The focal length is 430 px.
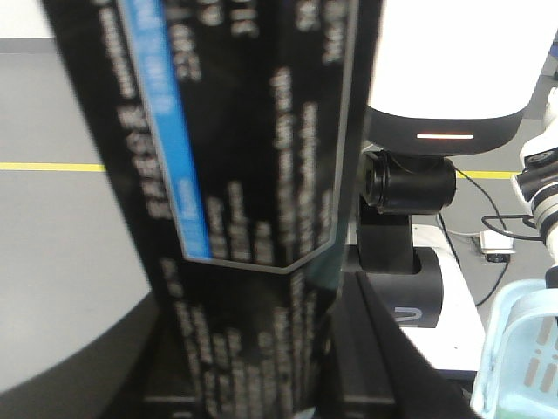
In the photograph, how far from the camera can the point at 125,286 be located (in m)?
1.427

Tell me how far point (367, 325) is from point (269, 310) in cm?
3.0

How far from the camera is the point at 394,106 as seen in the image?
598 millimetres

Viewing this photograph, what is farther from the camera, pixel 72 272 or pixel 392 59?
pixel 72 272

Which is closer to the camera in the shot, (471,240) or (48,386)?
(48,386)

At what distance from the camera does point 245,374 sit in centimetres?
7.2

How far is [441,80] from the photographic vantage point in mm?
564

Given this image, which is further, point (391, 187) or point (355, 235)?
point (355, 235)

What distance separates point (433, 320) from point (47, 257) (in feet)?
4.246

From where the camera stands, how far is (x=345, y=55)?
0.047 meters

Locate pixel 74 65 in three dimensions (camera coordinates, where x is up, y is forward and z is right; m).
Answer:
(0.013, 0.046, -0.021)

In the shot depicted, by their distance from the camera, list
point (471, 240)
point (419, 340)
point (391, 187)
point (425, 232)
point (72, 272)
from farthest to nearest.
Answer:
point (471, 240) > point (72, 272) > point (425, 232) > point (419, 340) > point (391, 187)

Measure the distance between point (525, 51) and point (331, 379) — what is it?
0.602 meters

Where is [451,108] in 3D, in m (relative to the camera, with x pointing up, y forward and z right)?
(0.112, 0.587, 0.248)

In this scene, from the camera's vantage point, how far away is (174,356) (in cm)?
7.9

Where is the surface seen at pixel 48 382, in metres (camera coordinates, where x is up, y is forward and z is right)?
(-0.030, 0.068, -0.035)

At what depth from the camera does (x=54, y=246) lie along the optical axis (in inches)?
62.10

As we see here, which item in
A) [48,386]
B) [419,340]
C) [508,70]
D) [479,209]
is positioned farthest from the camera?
[479,209]

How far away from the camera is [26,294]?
140.4cm

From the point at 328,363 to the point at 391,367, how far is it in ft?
0.039

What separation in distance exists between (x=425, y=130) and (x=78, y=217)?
1.479 metres

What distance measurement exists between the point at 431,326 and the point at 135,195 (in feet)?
3.300

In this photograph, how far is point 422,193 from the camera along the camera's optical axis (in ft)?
2.441
